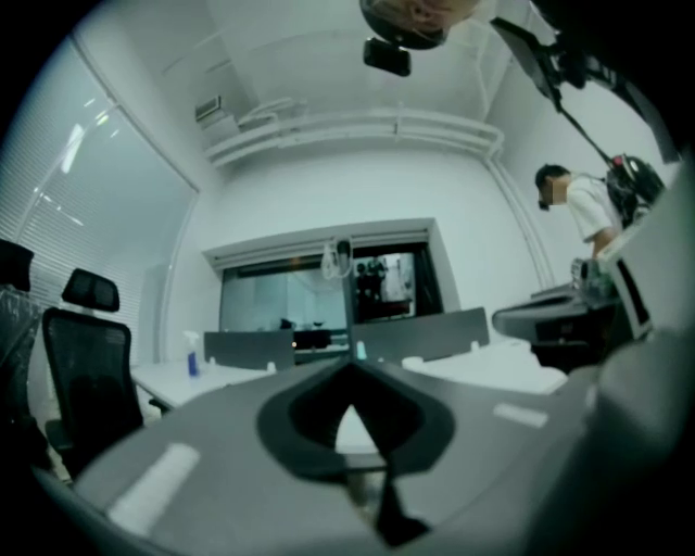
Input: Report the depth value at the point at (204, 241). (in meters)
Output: 1.30
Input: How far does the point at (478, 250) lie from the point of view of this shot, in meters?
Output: 1.10
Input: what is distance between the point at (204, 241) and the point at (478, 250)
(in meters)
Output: 2.49
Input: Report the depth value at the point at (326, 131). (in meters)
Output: 1.27
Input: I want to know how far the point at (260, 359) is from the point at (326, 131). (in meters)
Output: 2.01
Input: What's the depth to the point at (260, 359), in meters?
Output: 0.88
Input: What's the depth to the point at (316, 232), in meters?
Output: 1.29
